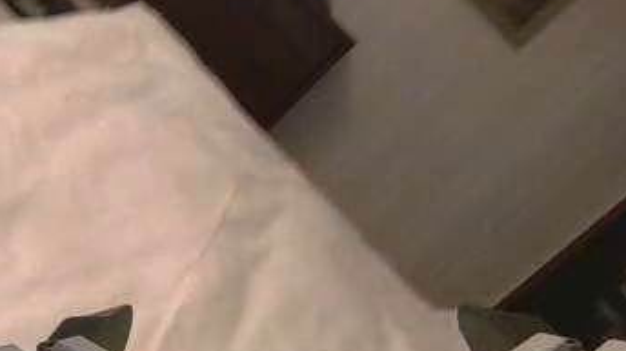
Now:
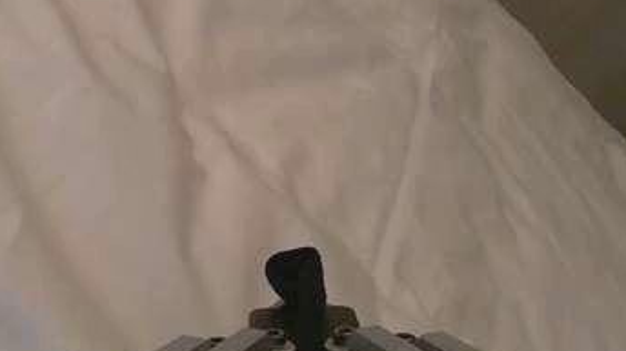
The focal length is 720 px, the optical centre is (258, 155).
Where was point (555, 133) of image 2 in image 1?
[319, 339]
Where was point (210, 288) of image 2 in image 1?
out of view
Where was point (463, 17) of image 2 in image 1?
[247, 227]
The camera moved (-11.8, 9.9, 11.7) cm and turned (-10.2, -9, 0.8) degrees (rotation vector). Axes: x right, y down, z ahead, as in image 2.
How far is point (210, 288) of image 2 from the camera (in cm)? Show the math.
Match in image 1: out of view, so can't triangulate
Depth by eye ≈ 24.6 cm
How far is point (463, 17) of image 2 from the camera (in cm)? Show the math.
Match in image 1: (247, 227)
Lens distortion: small
With the camera's turn undone = (247, 227) rotated by (10.2, 9, -0.8) degrees = (361, 98)
Disparity in x = 361 - 463 = -102 px
Pixels from centre = 361 - 258 = 103 px
Depth = (focal length × move right - pixels from centre × move ahead) / disparity = (720 × (-11.8) - 103 × 11.7) / (-102) = (-8496 - 1205.1) / (-102) = -9701.1 / (-102) = 95.1 cm
